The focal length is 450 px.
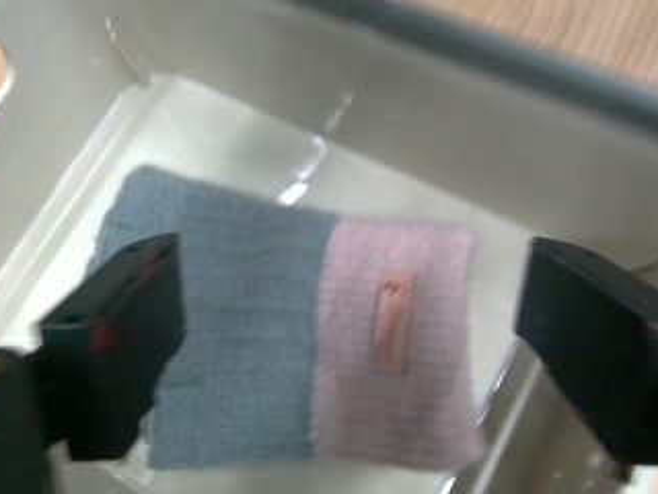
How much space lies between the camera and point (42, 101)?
193 mm

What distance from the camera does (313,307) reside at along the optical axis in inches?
6.14

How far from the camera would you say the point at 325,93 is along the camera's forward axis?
0.178 m

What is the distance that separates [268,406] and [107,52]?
7.11 inches

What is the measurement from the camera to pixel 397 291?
14.4cm

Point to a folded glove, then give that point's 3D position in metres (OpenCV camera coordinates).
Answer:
(286,350), at (-0.015, 0.037, 0.157)

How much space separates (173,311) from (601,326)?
8.0 centimetres

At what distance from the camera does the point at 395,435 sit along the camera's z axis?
137mm

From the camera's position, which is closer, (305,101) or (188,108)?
(305,101)

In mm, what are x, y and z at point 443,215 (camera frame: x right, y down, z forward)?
(49, -14, 197)

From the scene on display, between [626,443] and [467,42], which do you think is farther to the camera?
[467,42]

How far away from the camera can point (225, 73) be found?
0.670 feet

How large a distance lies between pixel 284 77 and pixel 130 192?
82 millimetres

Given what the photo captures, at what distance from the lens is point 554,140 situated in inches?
5.44

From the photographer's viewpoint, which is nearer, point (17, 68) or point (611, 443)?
point (611, 443)

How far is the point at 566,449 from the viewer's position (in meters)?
0.159

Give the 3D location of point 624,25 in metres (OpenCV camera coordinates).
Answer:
(0.137, -0.103, 0.213)

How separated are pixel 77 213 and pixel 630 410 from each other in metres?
0.228
